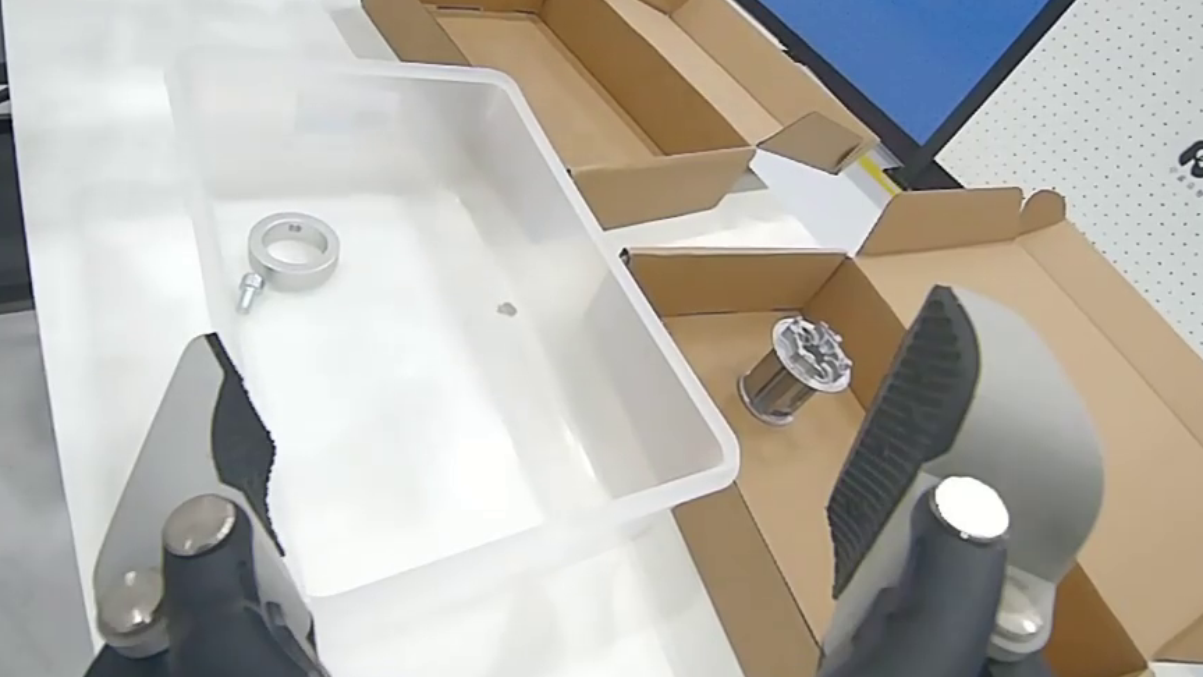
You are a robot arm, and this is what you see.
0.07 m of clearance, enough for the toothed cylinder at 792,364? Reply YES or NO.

YES

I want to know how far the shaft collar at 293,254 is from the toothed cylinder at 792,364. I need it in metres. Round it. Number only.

0.30

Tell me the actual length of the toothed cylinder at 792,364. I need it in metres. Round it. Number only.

0.07

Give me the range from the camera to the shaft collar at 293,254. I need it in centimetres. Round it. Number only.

39

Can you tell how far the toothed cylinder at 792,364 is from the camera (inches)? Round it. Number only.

17

